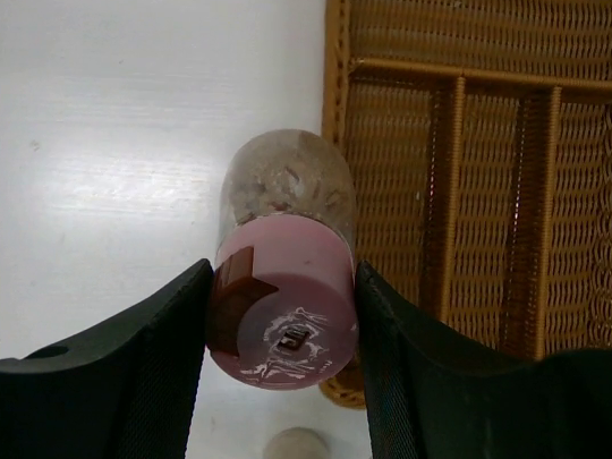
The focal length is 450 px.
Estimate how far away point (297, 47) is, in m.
0.39
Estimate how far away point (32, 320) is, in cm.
37.5
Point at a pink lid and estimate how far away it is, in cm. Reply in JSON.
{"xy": [281, 311], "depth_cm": 12.2}
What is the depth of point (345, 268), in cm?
13.4
